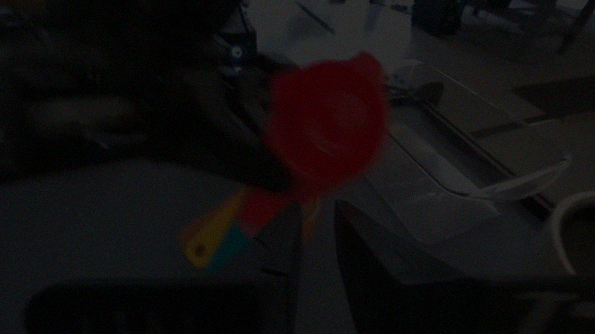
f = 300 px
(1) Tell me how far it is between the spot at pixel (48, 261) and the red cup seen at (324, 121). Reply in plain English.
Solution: The distance separating the spot at pixel (48, 261) and the red cup seen at (324, 121) is roughly 32.5 centimeters.
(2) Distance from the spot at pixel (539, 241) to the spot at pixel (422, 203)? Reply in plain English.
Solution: The Euclidean distance from the spot at pixel (422, 203) to the spot at pixel (539, 241) measures 18.4 centimeters.
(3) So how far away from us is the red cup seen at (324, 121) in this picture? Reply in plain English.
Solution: The red cup seen at (324, 121) has a depth from the camera of 15.3 centimeters.
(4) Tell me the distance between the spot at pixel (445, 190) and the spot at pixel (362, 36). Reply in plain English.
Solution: The direct distance between the spot at pixel (445, 190) and the spot at pixel (362, 36) works out to 302.4 centimeters.
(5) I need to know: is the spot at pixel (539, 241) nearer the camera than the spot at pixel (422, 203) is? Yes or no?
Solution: Yes
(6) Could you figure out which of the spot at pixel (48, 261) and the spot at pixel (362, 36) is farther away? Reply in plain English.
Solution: Between the spot at pixel (48, 261) and the spot at pixel (362, 36), the greater distance from the camera belongs to the spot at pixel (362, 36).
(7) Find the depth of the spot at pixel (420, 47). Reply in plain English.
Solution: In camera coordinates, the spot at pixel (420, 47) has a depth of 293.4 centimeters.
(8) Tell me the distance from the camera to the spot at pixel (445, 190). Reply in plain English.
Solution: The spot at pixel (445, 190) appears at a camera distance of 38.0 centimeters.
